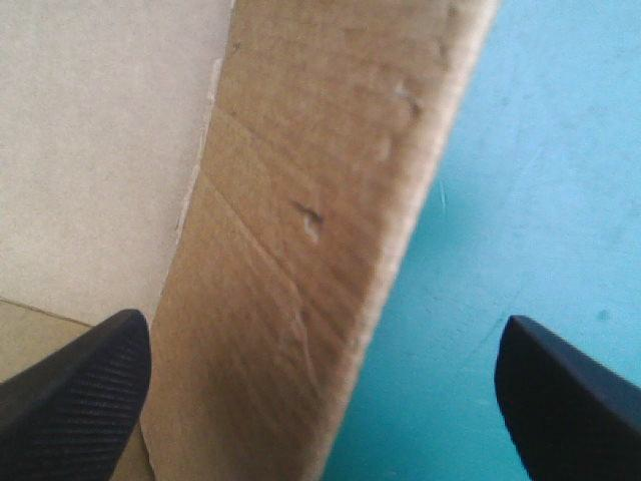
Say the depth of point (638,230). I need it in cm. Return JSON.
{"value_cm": 17.3}
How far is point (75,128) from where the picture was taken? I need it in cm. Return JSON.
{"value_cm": 18.0}
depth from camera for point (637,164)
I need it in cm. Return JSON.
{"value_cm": 16.7}
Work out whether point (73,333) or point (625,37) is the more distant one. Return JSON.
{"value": "point (73,333)"}
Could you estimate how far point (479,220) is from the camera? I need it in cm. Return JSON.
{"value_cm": 17.7}
